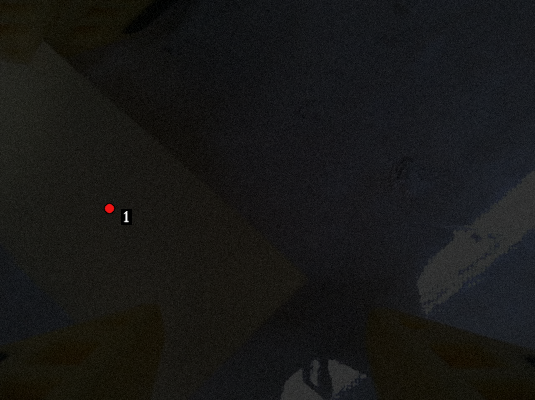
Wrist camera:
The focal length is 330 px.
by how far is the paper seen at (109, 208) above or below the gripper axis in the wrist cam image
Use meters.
In the gripper frame, the paper seen at (109, 208)'s up/down displacement from the approach line is 0.024 m up.

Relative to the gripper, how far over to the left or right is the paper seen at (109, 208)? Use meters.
The lateral move that lines the hand up with the paper seen at (109, 208) is 0.050 m left.

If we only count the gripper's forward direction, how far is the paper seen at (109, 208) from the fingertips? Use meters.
The forward distance from the fingertips along the gripper's pointing direction to the paper seen at (109, 208) is 0.025 m.

